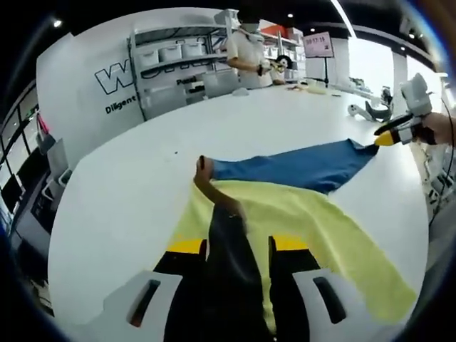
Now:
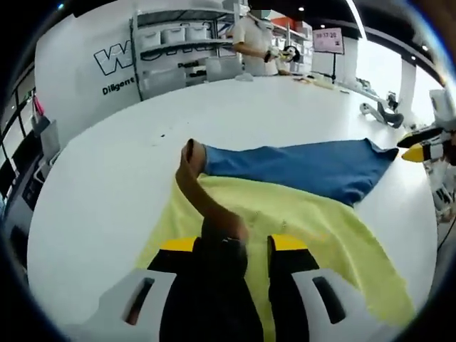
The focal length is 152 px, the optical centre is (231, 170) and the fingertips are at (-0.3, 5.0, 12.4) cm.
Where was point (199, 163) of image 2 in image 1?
[209, 172]
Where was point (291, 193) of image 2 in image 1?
[276, 188]
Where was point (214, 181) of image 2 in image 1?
[221, 183]
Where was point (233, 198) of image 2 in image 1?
[235, 194]
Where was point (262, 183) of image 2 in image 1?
[256, 182]
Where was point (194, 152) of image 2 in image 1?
[205, 165]
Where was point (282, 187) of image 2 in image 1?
[270, 184]
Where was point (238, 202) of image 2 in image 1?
[238, 196]
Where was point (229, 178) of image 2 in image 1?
[231, 181]
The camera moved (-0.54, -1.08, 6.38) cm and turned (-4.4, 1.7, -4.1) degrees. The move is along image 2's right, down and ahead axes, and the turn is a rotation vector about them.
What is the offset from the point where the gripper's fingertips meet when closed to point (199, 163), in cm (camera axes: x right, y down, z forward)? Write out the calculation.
Match in image 1: (209, 172)
Lens distortion: small
With the camera's turn undone = (209, 172) rotated by (4.4, -1.7, 4.1) degrees = (205, 159)
Parallax in x = 205 - 199 = 6 px, too small to triangulate
Depth: about 17.5 cm
Right of the camera = (x - centre x) * depth / focal length = (199 - 231) * 17.5 / 152 = -3.7 cm
Down from the camera = (y - centre y) * depth / focal length = (163 - 170) * 17.5 / 152 = -0.8 cm
Offset = (right, down, depth) - fingertips = (-3.7, -0.8, 17.5) - (-0.3, 5.0, 12.4) = (-3.4, -5.8, 5.1) cm
Between the fingers? no
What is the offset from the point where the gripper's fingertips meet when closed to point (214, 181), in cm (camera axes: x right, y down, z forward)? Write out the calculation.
Match in image 1: (221, 183)
Lens distortion: too large to triangulate
Depth: about 16.5 cm
Right of the camera = (x - centre x) * depth / focal length = (214 - 231) * 16.5 / 152 = -1.8 cm
Down from the camera = (y - centre y) * depth / focal length = (181 - 170) * 16.5 / 152 = 1.2 cm
Offset = (right, down, depth) - fingertips = (-1.8, 1.2, 16.5) - (-0.3, 5.0, 12.4) = (-1.5, -3.8, 4.1) cm
Between the fingers? no
